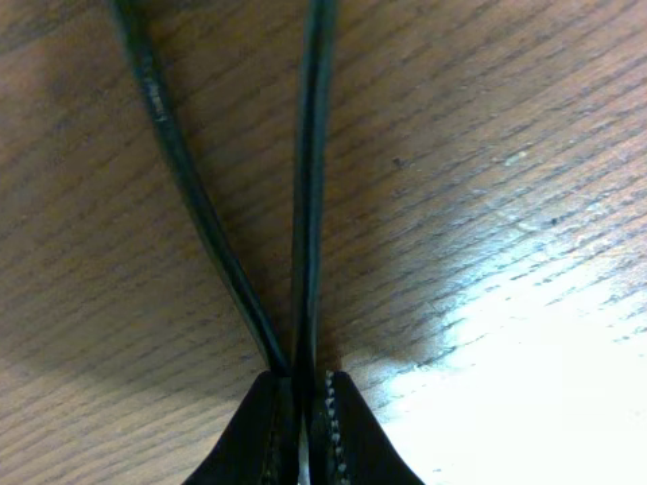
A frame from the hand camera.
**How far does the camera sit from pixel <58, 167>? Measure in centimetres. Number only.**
8.5

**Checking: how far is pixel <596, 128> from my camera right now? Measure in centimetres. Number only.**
8.0

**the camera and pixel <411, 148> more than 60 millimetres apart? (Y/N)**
Y

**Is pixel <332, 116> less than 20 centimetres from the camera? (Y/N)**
Y

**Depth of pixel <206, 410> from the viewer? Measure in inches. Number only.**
4.0

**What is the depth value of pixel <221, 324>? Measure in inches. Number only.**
3.7

